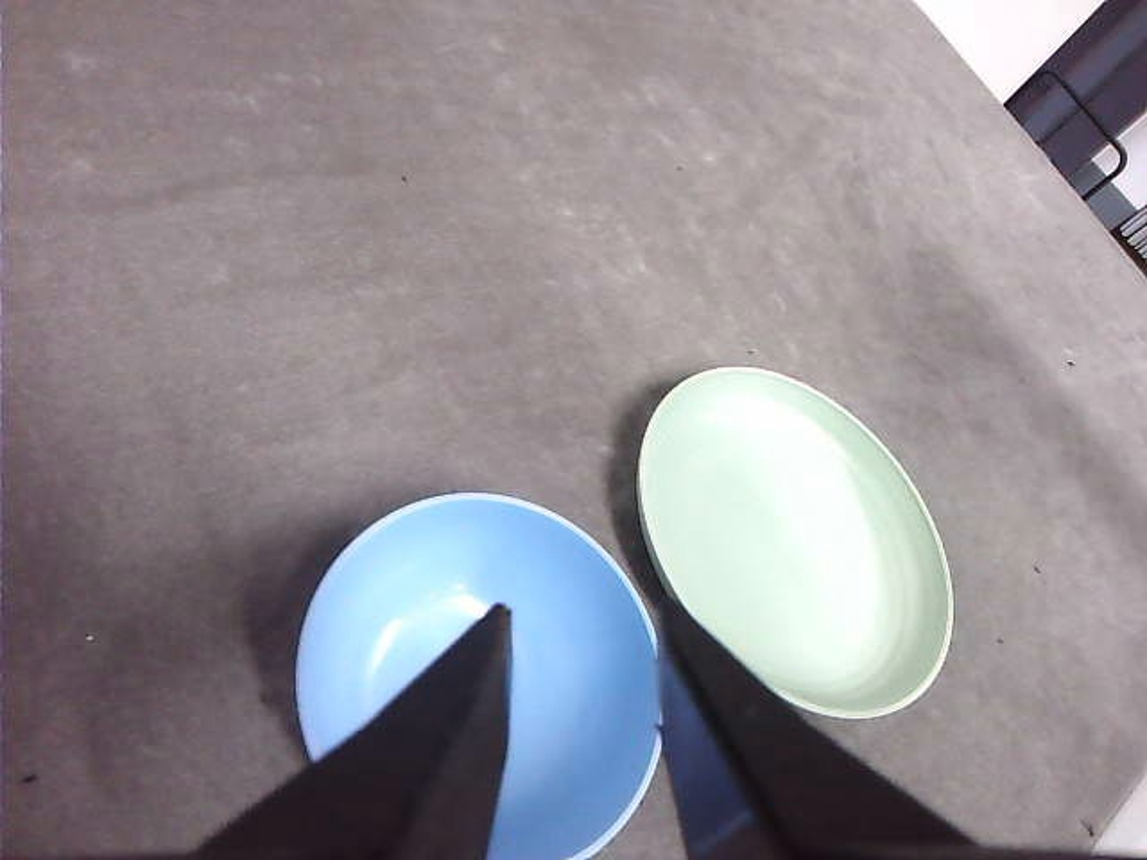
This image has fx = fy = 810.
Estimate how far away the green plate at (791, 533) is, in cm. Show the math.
Physical size: about 19.6 cm
Edges: (661, 403), (933, 676)
Apparent size = sqrt((933 - 661)^2 + (676 - 403)^2) = 385 px
Depth = focal length * physical size / apparent size = 810 * 19.6 / 385 = 41.2 cm
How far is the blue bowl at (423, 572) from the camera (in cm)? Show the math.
Physical size: about 13.9 cm
Edges: (327, 576), (657, 761)
Apparent size = sqrt((657 - 327)^2 + (761 - 576)^2) = 378 px
Depth = focal length * physical size / apparent size = 810 * 13.9 / 378 = 29.8 cm
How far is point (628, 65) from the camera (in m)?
0.65
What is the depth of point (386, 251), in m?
0.44
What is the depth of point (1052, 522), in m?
0.58
